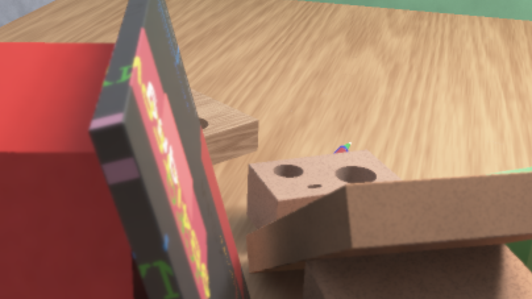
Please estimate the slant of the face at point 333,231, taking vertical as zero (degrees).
about 0 degrees

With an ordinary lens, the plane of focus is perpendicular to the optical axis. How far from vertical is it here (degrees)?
about 24 degrees

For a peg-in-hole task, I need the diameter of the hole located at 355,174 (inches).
about 1 inch

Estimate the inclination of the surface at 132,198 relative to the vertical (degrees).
about 0 degrees

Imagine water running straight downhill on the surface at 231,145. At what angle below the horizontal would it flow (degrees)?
about 90 degrees

